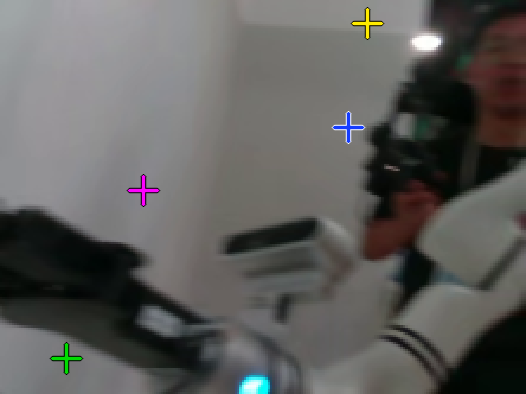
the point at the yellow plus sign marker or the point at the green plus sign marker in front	the point at the green plus sign marker
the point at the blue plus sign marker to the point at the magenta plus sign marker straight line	3 feet
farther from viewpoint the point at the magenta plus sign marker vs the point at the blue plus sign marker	the point at the blue plus sign marker
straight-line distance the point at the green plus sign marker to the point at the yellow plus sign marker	5 feet
